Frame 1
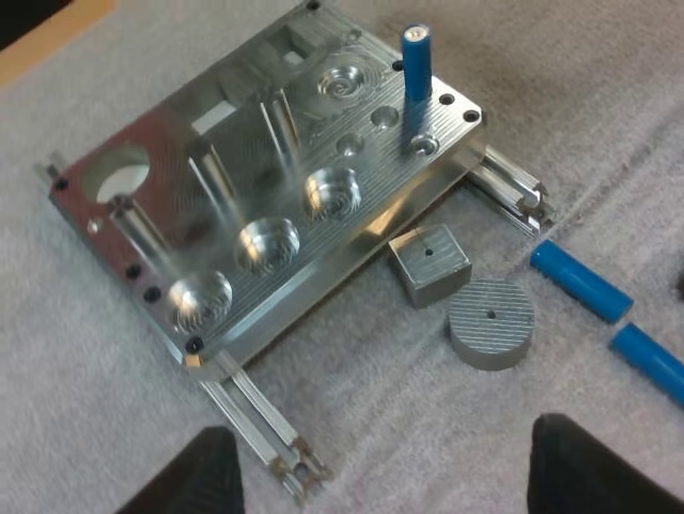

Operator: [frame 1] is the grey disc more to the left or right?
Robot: right
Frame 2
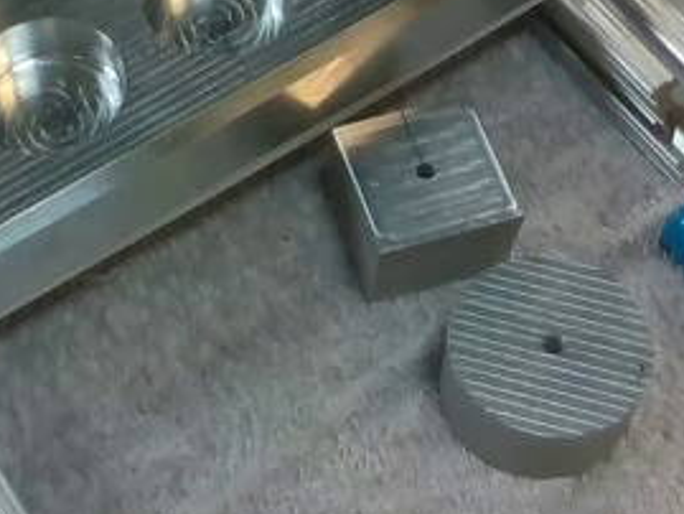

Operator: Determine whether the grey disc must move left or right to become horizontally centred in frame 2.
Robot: left
